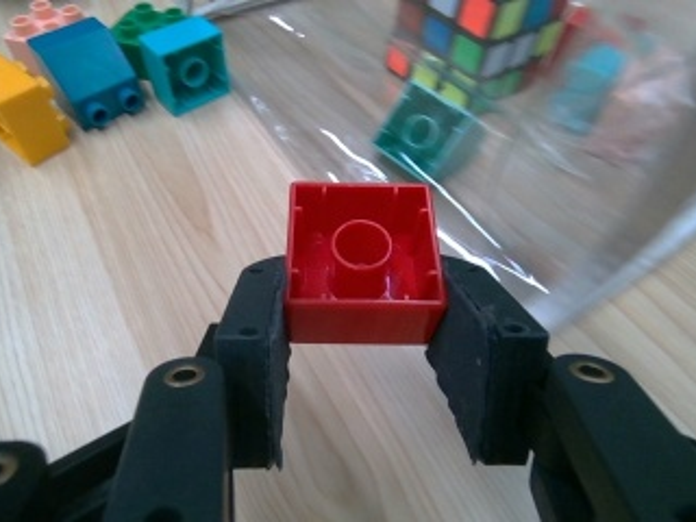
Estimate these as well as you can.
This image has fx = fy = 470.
[INFO] the surface at <601, 257> depth value: 18.8 cm.
[INFO] the surface at <581, 194> distance to camera: 20.8 cm.
[INFO] the surface at <190, 151> z-depth: 20.5 cm.
[INFO] distance from camera to the surface at <370, 51>: 26.1 cm.
[INFO] distance from camera to the surface at <288, 449>: 13.7 cm.
[INFO] larger camera distance the surface at <179, 240> or the surface at <446, 479>: The surface at <179, 240>.
